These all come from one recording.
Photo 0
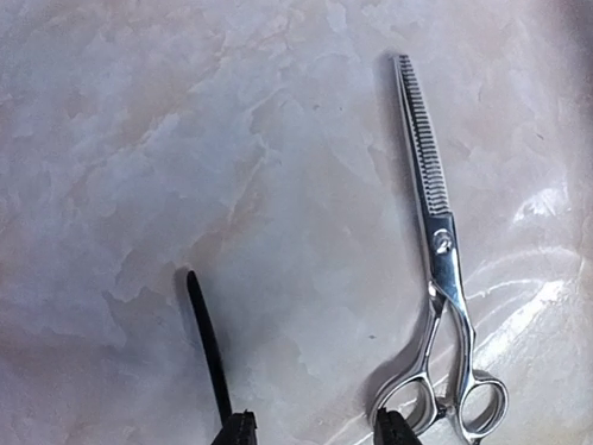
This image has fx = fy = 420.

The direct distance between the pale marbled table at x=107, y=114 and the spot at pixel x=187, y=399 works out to eleven centimetres.
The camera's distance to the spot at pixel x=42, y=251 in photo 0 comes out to fourteen centimetres.
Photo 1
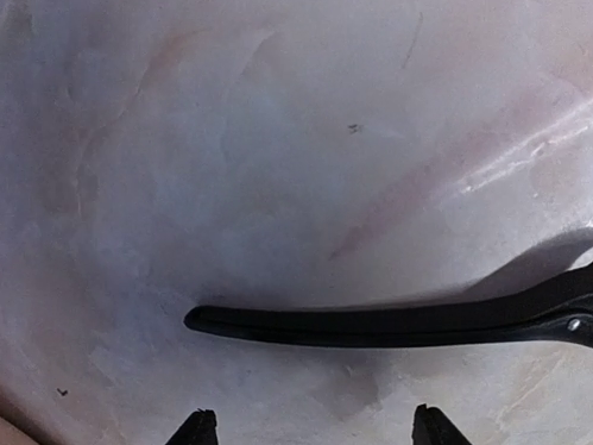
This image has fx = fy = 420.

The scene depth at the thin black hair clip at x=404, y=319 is ten centimetres.
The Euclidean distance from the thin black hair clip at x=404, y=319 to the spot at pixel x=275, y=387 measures four centimetres.
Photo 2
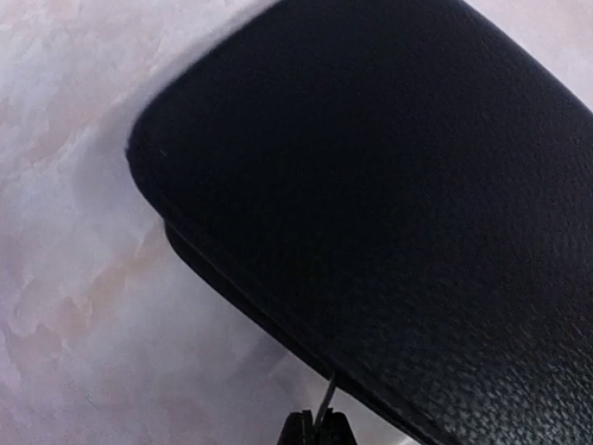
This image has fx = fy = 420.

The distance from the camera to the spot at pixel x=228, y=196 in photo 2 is nine centimetres.
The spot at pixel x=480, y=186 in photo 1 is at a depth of nine centimetres.
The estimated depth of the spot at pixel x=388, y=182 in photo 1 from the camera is nine centimetres.
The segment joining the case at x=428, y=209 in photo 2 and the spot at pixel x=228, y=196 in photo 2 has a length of four centimetres.
